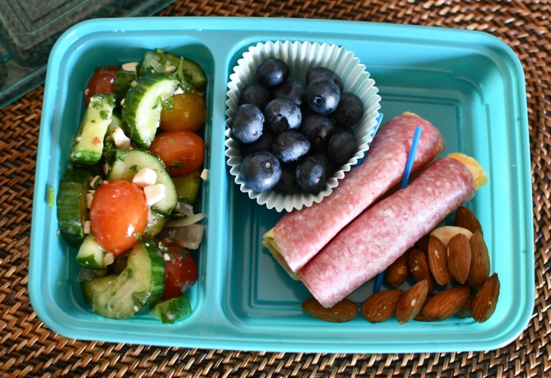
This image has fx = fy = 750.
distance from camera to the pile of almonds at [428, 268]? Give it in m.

0.323m

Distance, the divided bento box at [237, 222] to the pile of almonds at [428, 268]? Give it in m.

0.089m

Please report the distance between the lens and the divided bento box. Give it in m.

0.344m

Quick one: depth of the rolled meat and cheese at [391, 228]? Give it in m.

0.318m

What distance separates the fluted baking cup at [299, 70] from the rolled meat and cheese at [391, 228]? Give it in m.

0.087m

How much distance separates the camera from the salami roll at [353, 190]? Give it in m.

0.323m

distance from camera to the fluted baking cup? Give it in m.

0.348m

